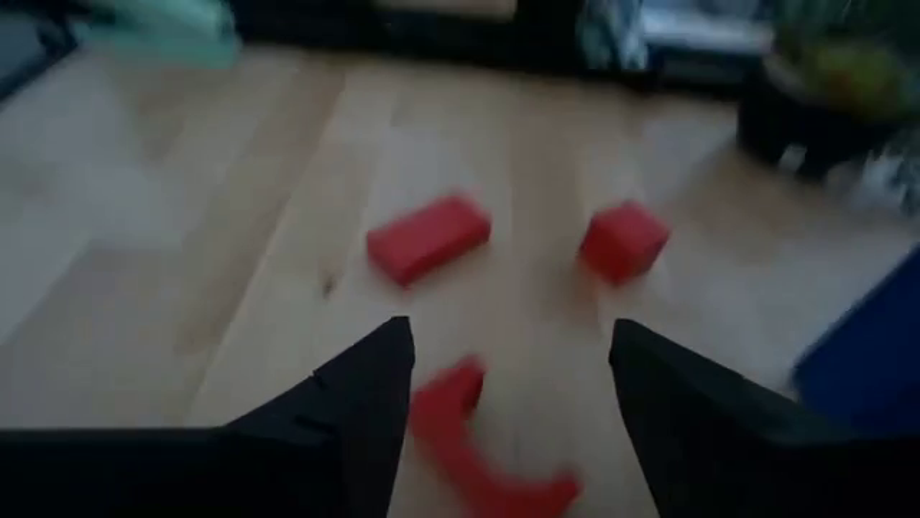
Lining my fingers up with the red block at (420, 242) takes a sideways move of 0.032 m to the left.
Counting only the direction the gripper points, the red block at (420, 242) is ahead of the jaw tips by 0.125 m.
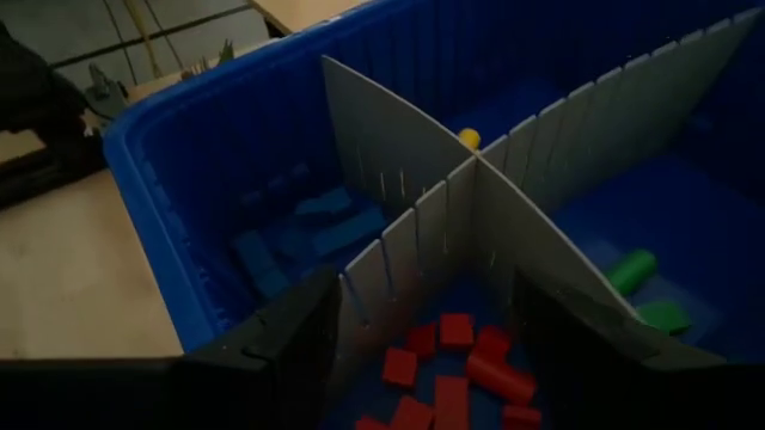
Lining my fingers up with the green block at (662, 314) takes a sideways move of 0.251 m to the right.
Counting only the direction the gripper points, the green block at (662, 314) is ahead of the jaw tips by 0.212 m.
